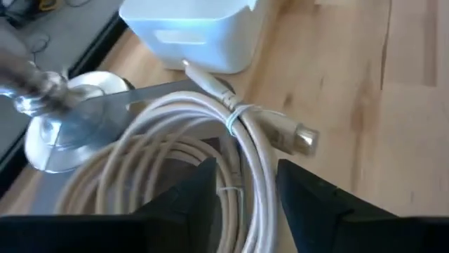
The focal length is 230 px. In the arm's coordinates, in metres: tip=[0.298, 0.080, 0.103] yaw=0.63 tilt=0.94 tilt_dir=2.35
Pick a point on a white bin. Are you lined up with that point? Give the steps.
White bin: at (201, 31)
Going straight down, the gripper lands at: (249, 173)
Gap right in the image ≈ -0.039 m
Gap up in the image ≈ 0.147 m
Image right, in the arm's axes = (cos(yaw), sin(yaw)) = (cos(0.63), sin(0.63)) = (0.808, 0.589)
Image up, in the arm's axes = (-sin(yaw), cos(yaw)) = (-0.589, 0.808)
Move = gap right * image right + gap up * image up = -0.039 * (0.808, 0.589) + 0.147 * (-0.589, 0.808) = (-0.118, 0.096) m
Goal = tip + move = (0.298, 0.080) + (-0.118, 0.096) = (0.180, 0.176) m
Distance to move = sqrt((-0.118)^2 + 0.096^2) = 0.152 m
Lined up (within 0.02 m)? 0.152 >= 0.02, so no
